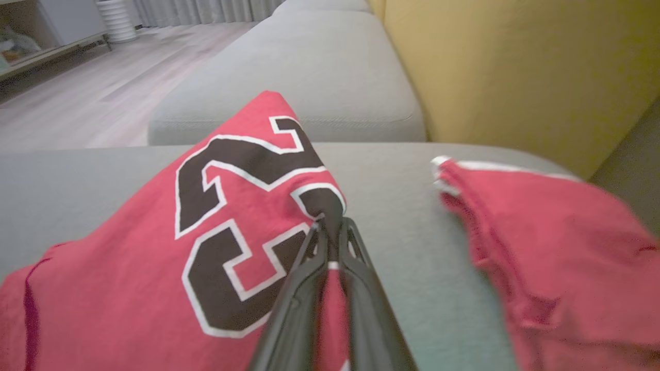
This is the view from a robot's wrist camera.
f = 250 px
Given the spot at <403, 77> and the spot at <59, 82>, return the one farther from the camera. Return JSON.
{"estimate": "spot at <59, 82>"}

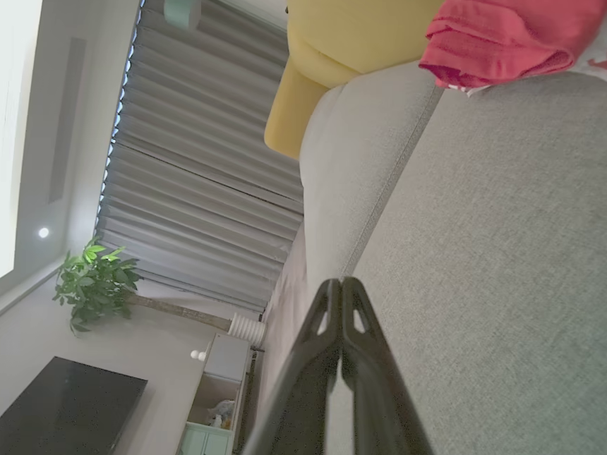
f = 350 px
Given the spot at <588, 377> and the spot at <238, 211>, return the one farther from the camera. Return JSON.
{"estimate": "spot at <238, 211>"}

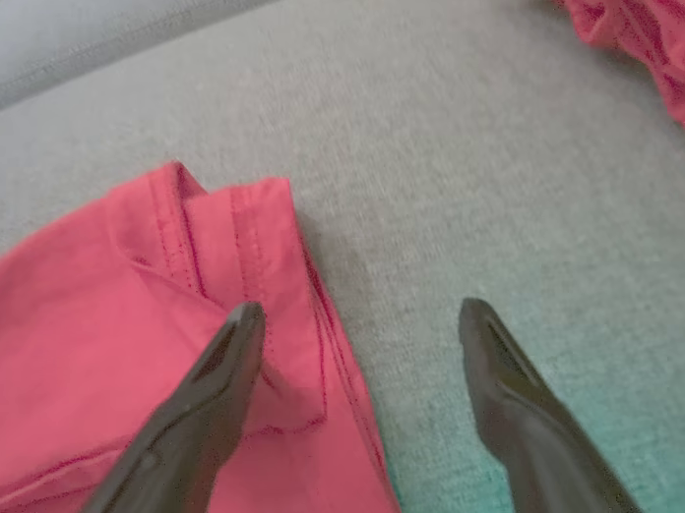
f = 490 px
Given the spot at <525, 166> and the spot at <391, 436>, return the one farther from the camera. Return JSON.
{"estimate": "spot at <525, 166>"}

